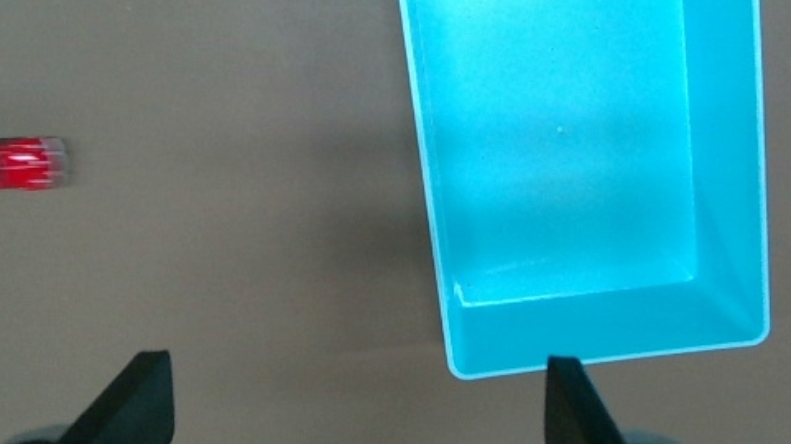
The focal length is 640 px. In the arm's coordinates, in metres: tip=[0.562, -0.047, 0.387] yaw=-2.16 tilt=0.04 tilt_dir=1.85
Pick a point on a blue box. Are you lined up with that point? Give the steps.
Blue box: pixel (584, 55)
Where the gripper would land: (401, 145)
Error right in the picture ~ 0.153 m
Error up in the picture ~ 0.076 m
Picture right, in the arm's axes = (cos(yaw), sin(yaw)) = (cos(-2.16), sin(-2.16)) = (-0.556, -0.831)
Picture up, in the arm's axes = (-sin(yaw), cos(yaw)) = (0.831, -0.556)
Move = error right * picture right + error up * picture up = 0.153 * (-0.556, -0.831) + 0.076 * (0.831, -0.556) = (-0.022, -0.169) m
Target = tip + move = (0.562, -0.047) + (-0.022, -0.169) = (0.540, -0.216) m
Distance to move = sqrt((-0.022)**2 + (-0.169)**2) = 0.170 m
Lined up (within 0.02 m)? 0.170 >= 0.02, so no
